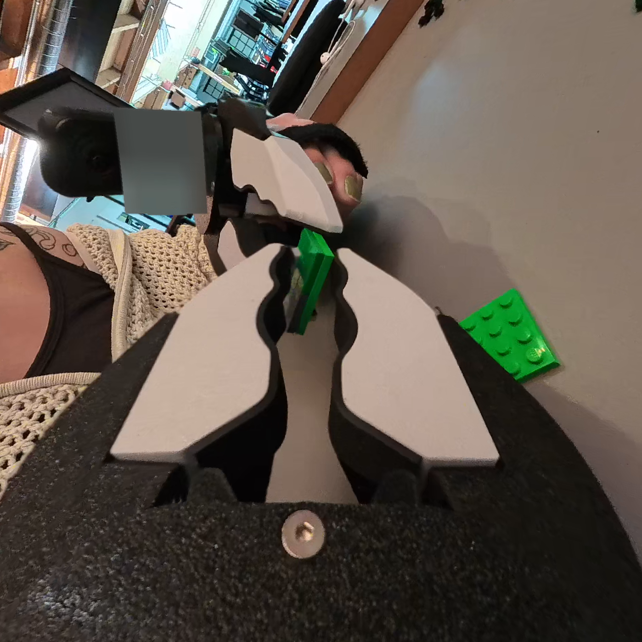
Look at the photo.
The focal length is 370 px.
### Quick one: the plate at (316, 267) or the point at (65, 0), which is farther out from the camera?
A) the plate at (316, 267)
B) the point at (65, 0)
B)

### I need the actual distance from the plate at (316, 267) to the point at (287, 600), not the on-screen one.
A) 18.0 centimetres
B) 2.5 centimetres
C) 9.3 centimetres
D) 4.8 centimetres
C)

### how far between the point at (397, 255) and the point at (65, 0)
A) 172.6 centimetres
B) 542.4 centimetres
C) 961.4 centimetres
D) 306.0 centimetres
B)

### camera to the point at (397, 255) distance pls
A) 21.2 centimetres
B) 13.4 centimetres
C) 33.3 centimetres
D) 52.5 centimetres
A)

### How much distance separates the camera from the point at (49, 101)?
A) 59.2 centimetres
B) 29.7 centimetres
A)

